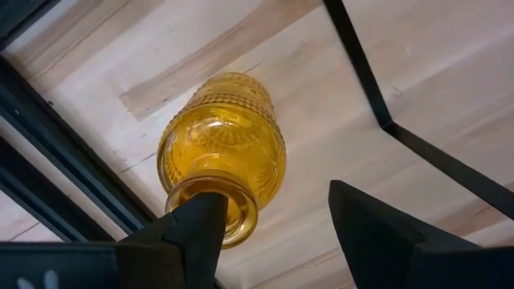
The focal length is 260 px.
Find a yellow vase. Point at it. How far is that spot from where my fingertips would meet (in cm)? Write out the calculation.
Where the fingertips would meet: pixel (282, 192), depth ≈ 11.0 cm
Yellow vase: pixel (222, 151), depth ≈ 11.5 cm
Forward = object depth - fingertip depth = 11.5 - 11.0 = 0.5 cm
Right of the fingertips ≈ -2.6 cm
Down from the fingertips ≈ -1.7 cm
Total distance = sqrt(forward^2 + right^2 + down^2) = sqrt(0.5^2 + (-2.6)^2 + (-1.7)^2) = 3.1 cm
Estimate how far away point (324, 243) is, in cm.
26.8
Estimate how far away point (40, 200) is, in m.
0.219
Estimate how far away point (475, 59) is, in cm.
19.5
